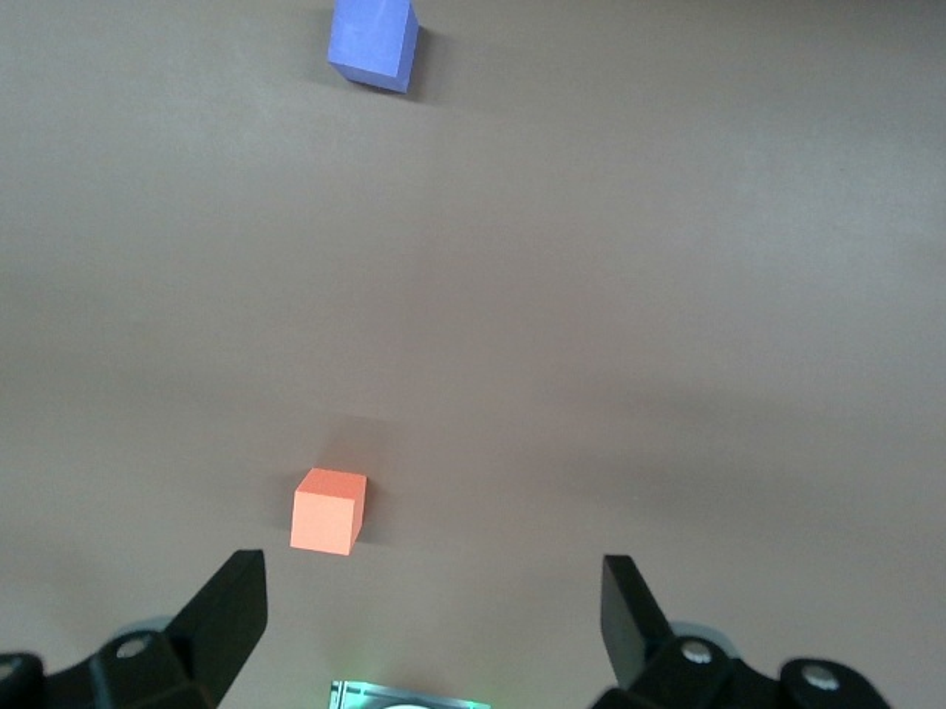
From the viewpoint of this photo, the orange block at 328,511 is 56.7cm away.
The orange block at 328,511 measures 6.9cm across.
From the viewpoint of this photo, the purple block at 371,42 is 46.9cm away.
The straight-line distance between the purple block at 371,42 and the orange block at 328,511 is 43.0cm.
